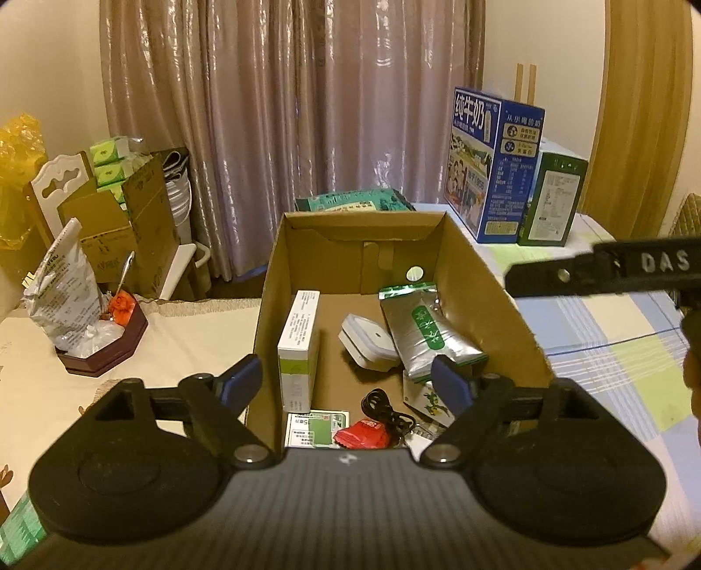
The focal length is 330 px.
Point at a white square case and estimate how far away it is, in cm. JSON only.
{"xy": [368, 340], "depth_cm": 33.0}
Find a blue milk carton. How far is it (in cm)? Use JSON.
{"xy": [493, 173], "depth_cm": 50.7}
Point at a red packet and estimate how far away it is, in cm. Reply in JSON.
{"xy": [364, 436], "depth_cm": 25.3}
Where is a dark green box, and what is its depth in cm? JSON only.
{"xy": [552, 202], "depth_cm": 53.0}
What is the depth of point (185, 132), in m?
1.24
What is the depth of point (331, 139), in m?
1.35
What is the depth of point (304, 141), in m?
1.33
